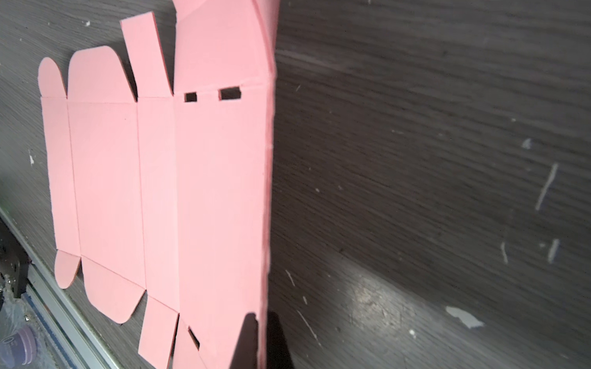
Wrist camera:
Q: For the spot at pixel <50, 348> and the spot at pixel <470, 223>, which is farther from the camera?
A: spot at pixel <50, 348>
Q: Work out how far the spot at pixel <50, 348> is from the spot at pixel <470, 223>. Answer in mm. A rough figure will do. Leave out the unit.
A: 428
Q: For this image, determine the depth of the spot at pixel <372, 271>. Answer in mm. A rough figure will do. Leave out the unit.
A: 135
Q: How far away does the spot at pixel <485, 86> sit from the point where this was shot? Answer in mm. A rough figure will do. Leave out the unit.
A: 111
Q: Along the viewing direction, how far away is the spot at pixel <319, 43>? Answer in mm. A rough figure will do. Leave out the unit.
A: 132
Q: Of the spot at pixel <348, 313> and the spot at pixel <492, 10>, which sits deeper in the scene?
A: spot at pixel <348, 313>
